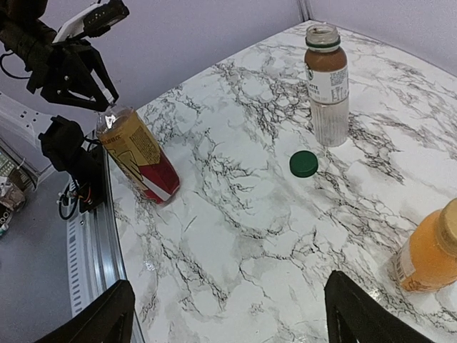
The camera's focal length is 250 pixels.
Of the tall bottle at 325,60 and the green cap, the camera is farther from the green cap.
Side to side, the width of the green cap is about 4 cm.
